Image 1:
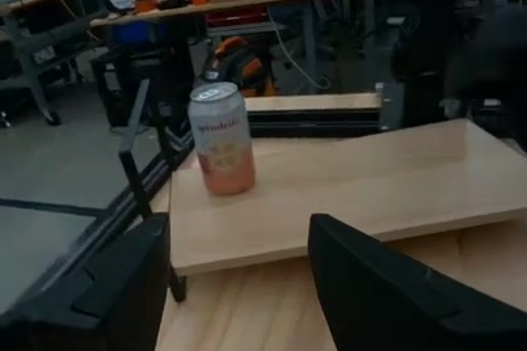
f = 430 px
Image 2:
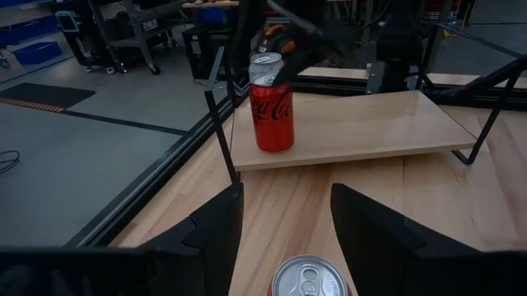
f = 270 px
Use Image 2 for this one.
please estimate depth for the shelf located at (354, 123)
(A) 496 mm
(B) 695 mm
(A)
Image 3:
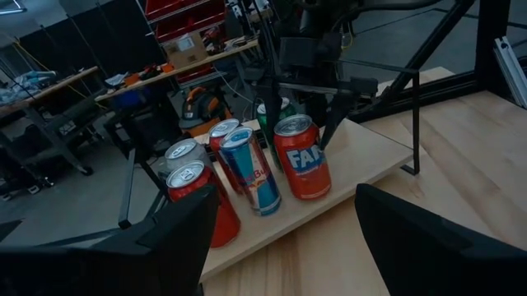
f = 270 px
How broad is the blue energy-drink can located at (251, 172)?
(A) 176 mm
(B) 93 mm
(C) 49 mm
(C)
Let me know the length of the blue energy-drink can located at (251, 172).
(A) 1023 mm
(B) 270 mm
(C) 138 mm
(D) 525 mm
(C)
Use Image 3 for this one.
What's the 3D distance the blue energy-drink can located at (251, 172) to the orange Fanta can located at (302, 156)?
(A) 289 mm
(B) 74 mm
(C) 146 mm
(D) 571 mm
(B)
